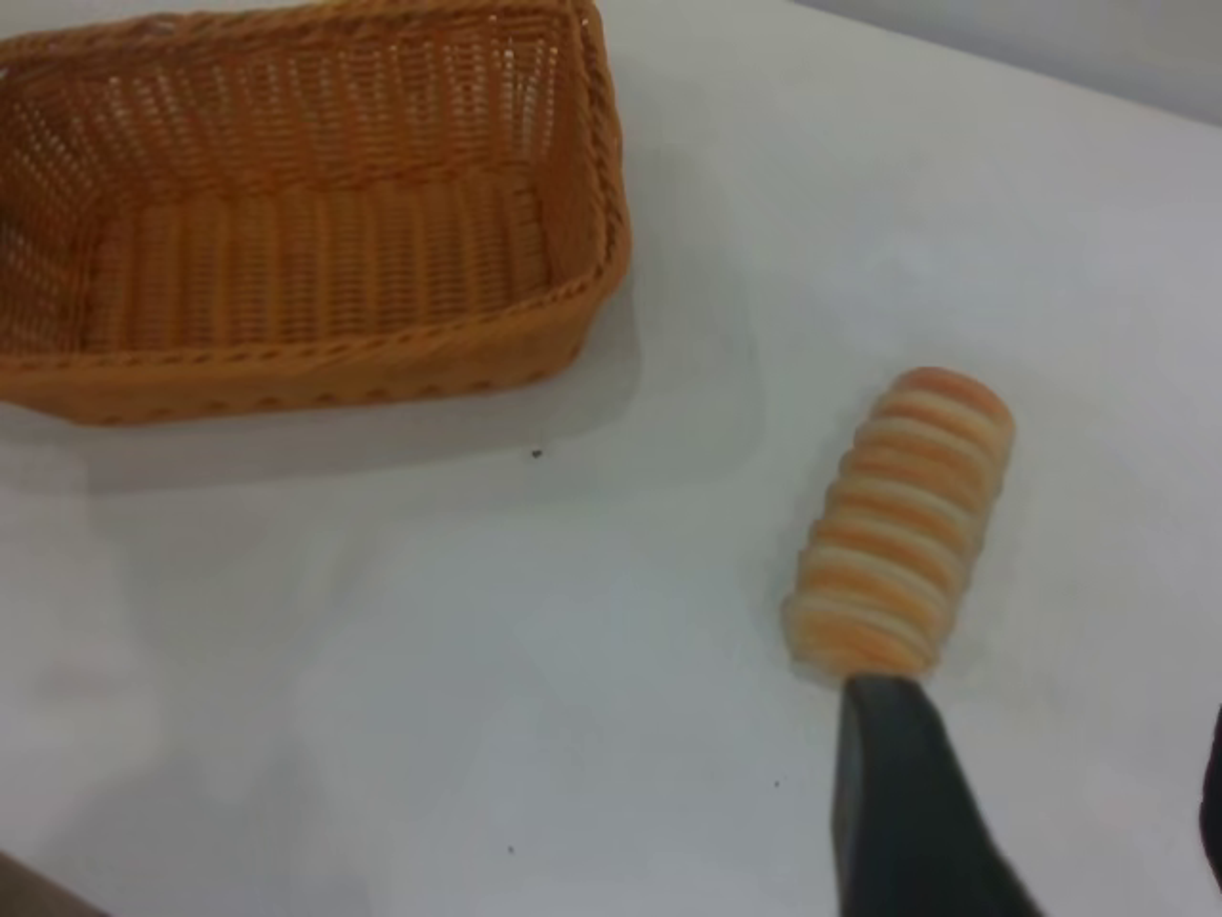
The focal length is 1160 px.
> After spinning the image a half circle, would the basket at column 354, row 201 lie right or left of centre?
Right.
> If you stood opposite the camera facing the lens, which side is the basket at column 354, row 201 on, right or left?
Right.
